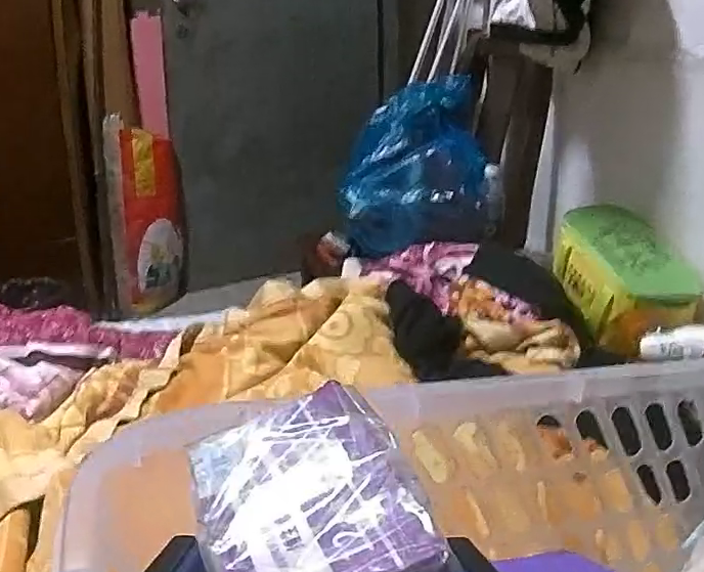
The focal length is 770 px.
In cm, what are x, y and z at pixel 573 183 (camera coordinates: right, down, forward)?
(45.4, -21.7, 152.5)

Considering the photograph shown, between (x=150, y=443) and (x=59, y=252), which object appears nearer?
(x=150, y=443)

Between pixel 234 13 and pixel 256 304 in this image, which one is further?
pixel 234 13

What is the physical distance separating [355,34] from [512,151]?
46.87 inches

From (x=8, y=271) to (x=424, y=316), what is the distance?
5.143 ft

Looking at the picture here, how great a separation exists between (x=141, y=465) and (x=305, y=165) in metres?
2.513

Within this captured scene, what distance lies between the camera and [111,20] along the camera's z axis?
7.696 ft

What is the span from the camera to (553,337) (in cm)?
111.7

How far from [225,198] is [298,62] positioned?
1.752ft

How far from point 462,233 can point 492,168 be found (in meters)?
0.181

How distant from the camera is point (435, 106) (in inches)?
66.32

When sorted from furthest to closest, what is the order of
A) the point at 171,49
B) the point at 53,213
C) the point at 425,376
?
the point at 171,49 > the point at 53,213 > the point at 425,376

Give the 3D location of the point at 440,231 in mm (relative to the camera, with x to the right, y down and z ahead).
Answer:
(174, -108, 1501)

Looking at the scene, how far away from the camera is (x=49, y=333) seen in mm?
1104

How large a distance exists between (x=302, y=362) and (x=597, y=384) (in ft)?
2.680

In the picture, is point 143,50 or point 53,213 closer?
point 53,213

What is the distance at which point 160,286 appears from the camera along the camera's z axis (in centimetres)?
249.3

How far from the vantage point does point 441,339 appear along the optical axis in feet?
3.664

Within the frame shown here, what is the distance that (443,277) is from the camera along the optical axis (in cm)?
128.2

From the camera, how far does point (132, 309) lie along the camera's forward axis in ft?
8.036

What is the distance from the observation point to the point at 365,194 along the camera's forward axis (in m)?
1.522

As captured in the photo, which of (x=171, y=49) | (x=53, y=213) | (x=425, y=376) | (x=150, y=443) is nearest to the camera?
(x=150, y=443)

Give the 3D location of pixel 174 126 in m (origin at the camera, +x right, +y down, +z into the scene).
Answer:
(-0.590, -0.547, 2.500)
